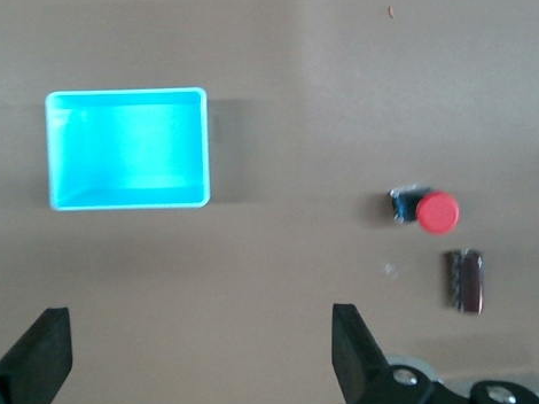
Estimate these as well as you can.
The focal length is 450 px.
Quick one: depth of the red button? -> 404 mm
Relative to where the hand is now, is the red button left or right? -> right
